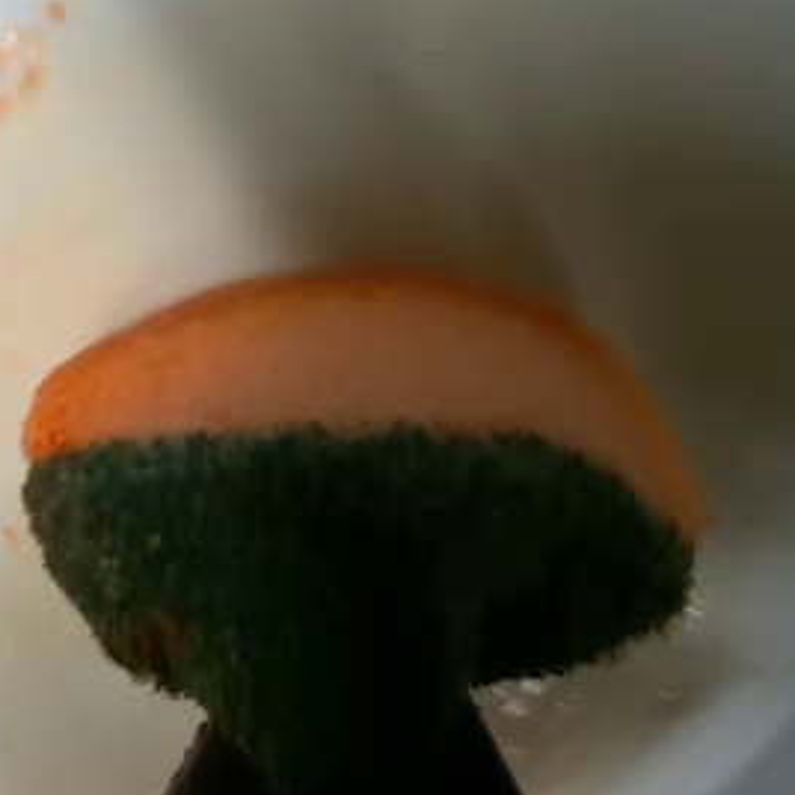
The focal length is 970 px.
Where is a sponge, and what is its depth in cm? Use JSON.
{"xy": [360, 487], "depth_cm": 7.4}
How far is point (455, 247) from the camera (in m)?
0.091
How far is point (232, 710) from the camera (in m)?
0.072
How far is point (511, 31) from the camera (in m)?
0.084
